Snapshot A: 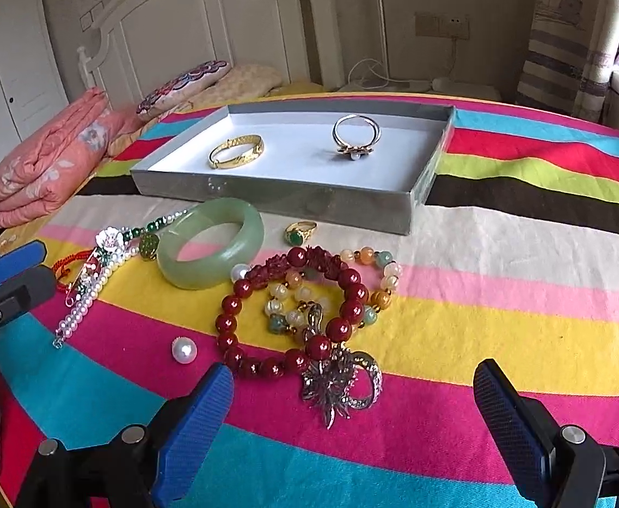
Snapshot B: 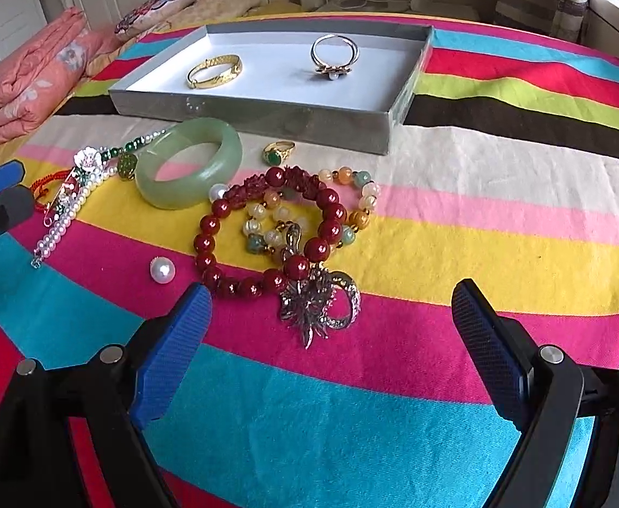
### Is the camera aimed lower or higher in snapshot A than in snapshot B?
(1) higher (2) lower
1

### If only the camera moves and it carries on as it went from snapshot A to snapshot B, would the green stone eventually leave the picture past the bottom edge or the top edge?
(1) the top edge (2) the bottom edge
1

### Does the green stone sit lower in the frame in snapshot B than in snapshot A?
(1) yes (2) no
2

